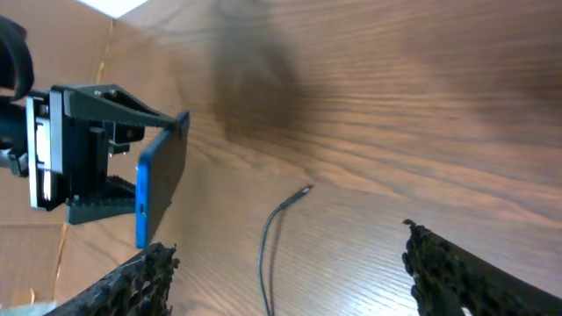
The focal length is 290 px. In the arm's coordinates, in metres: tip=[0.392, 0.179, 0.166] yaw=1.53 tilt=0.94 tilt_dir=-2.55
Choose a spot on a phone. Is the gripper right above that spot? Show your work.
Phone: pixel (161, 166)
Going straight down, the gripper lands at: (417, 249)
Gap right in the image: about -0.138 m
Gap up in the image: about 0.058 m
Image right, in the arm's axes = (cos(yaw), sin(yaw)) = (cos(1.53), sin(1.53)) = (0.041, 0.999)
Image up, in the arm's axes = (-sin(yaw), cos(yaw)) = (-0.999, 0.041)
Move = gap right * image right + gap up * image up = -0.138 * (0.041, 0.999) + 0.058 * (-0.999, 0.041) = (-0.064, -0.135) m
Target = tip + move = (0.392, 0.179) + (-0.064, -0.135) = (0.328, 0.044) m
Distance to move = sqrt((-0.064)^2 + (-0.135)^2) = 0.149 m
Lined up (within 0.02 m)? 0.149 >= 0.02, so no
